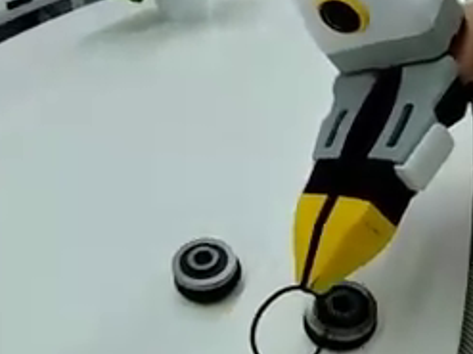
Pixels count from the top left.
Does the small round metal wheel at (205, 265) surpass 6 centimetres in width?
no
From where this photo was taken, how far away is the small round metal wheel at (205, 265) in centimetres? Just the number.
24.5
